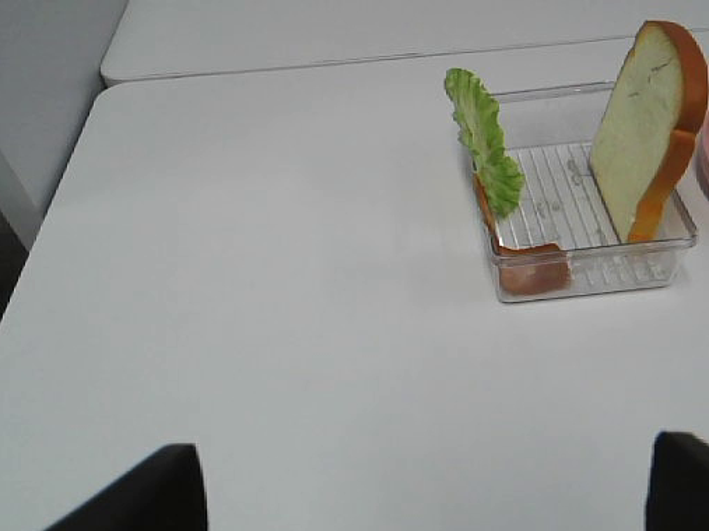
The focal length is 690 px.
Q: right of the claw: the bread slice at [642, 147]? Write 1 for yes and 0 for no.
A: 1
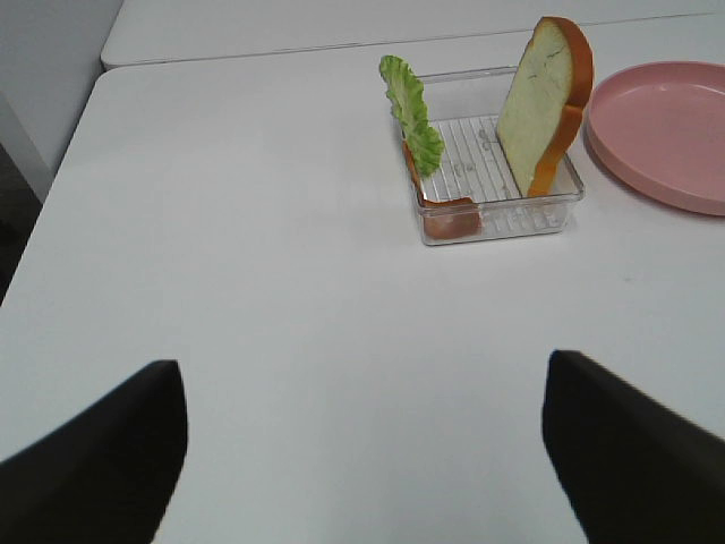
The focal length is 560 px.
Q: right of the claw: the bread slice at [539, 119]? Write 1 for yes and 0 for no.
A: 1
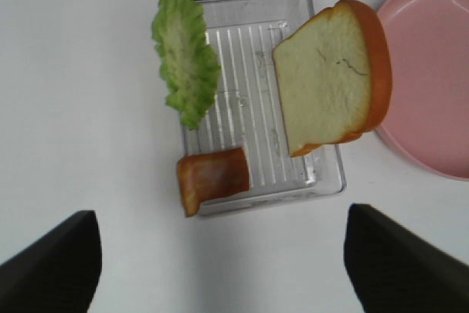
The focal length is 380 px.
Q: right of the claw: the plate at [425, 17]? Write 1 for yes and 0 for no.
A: 1
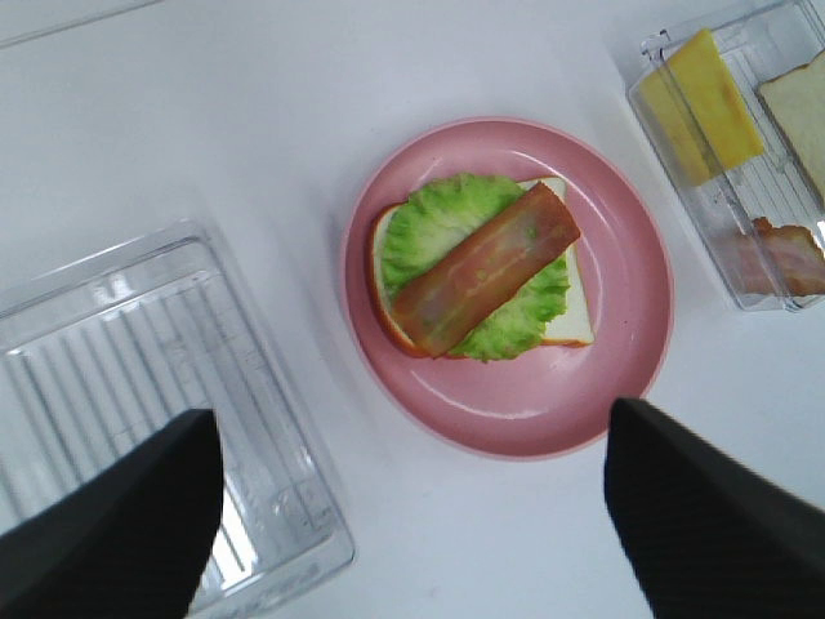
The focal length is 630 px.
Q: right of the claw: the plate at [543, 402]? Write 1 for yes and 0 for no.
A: 1
